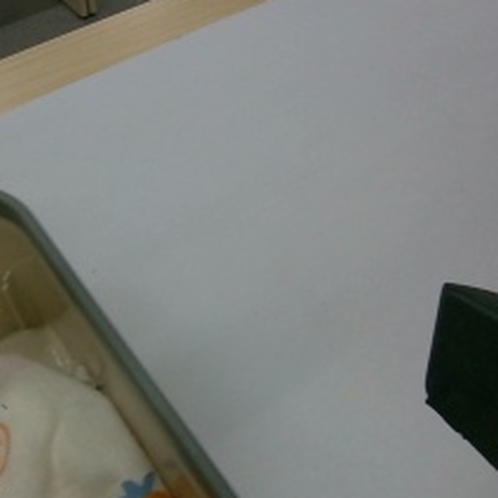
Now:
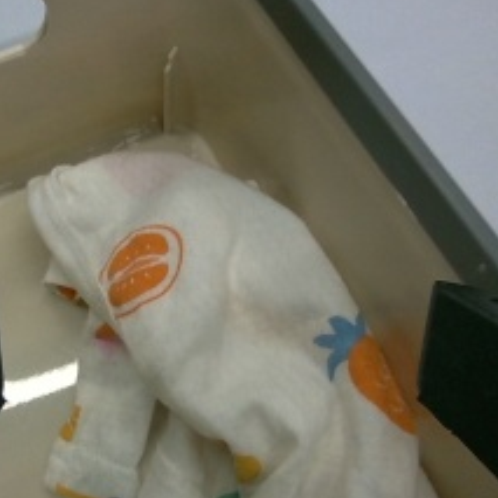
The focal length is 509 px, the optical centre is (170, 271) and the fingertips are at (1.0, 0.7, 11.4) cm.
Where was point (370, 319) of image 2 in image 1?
[164, 474]
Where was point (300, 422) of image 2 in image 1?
out of view
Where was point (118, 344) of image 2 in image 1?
out of view
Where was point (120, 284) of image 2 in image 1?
out of view
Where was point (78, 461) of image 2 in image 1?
out of view
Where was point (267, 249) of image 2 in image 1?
[80, 429]
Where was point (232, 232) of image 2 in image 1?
[53, 419]
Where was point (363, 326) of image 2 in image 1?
[151, 483]
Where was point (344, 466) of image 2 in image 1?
out of view
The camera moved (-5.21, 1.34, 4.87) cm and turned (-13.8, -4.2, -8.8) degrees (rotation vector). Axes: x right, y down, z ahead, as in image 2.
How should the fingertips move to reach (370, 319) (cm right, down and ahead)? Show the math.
Same point in image 1: (164, 474)
Lens distortion: small
Corrected for the turn = (164, 474) rotated by (13.8, 4.2, 8.8) degrees = (181, 342)
Shift in x = 181 − 370 = -189 px
Pixels from centre = 181 − 170 = 11 px
Depth = (focal length × move right − pixels from centre × move ahead) ÷ shift = (509 × (-5.21) − 11 × 4.87) ÷ (-189) = (-2651.89 − 53.57) ÷ (-189) = -2705.46 ÷ (-189) = 14.3 cm
Right of the camera = (x − centre x) × depth ÷ focal length = (370 − 170) × 14.3 ÷ 509 = 5.6 cm
Down from the camera = (y − centre y) × depth ÷ focal length = (319 − 271) × 14.3 ÷ 509 = 1.3 cm
Offset = (right, down, depth) − fingertips = (5.6, 1.3, 14.3) − (1.0, 0.7, 11.4) = (4.6, 0.6, 2.9) cm
If I closed now, would that point be between the fingertips? no
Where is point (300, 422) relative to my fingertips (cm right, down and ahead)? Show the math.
Same point in image 1: out of view, so can't triangulate
Estimated depth ≈ 12.8 cm
Right of the camera = (x − centre x) × depth ÷ focal length = (300 − 170) × 12.8 ÷ 509 = 3.3 cm
Down from the camera = (y − centre y) × depth ÷ focal length = (422 − 271) × 12.8 ÷ 509 = 3.8 cm
Offset = (right, down, depth) − fingertips = (3.3, 3.8, 12.8) − (1.0, 0.7, 11.4) = (2.3, 3.1, 1.4) cm
If I closed now, would that point be between the fingertips? no
